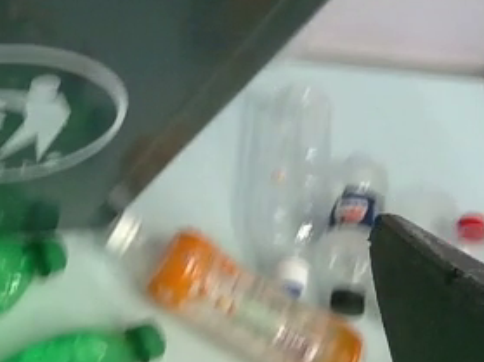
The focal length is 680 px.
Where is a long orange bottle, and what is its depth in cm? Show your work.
Position in the image: (295, 338)
Edge pixels: (211, 337), (251, 274)
Apparent size = √((251 − 211)² + (337 − 274)²) = 75 px
Real size ≈ 5.9 cm
Distance = focal length × real size / apparent size = 680 × 5.9 / 75 = 53.5 cm
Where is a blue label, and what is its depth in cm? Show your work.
Position in the image: (356, 208)
Edge pixels: (333, 206), (377, 206)
Apparent size = 377 − 333 = 44 px
Real size ≈ 4.0 cm
Distance = focal length × real size / apparent size = 680 × 4.0 / 44 = 61.8 cm
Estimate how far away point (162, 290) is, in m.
0.51
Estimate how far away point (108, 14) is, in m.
0.29
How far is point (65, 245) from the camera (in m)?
0.54
